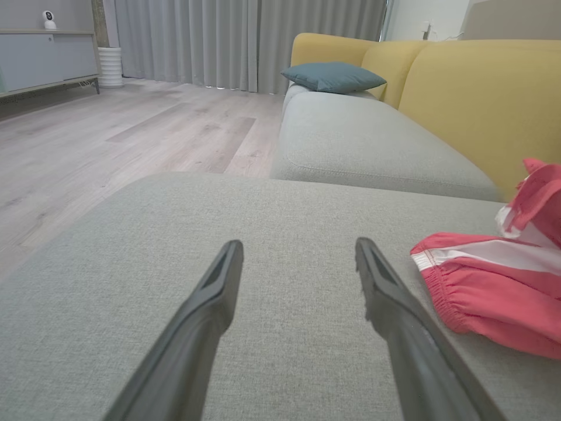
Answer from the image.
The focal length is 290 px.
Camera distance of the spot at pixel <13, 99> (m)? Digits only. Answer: 2.252
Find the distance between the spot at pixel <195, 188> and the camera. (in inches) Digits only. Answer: 17.3
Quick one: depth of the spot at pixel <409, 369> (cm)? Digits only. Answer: 6.3
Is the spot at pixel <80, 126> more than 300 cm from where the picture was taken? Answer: no
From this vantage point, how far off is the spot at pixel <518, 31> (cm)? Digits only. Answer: 112.3
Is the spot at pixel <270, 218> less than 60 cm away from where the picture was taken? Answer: yes
